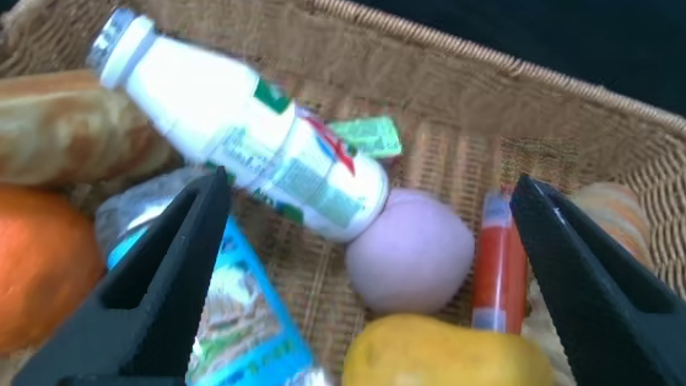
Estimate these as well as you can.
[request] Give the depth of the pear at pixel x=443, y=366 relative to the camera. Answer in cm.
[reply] about 15.6 centimetres
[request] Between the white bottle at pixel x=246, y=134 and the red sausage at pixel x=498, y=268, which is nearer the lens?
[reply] the white bottle
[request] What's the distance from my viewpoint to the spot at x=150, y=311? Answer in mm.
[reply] about 77 millimetres
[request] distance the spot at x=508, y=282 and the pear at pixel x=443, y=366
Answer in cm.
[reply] about 8.6 centimetres
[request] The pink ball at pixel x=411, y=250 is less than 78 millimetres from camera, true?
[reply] no
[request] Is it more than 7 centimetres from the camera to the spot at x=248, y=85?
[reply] yes
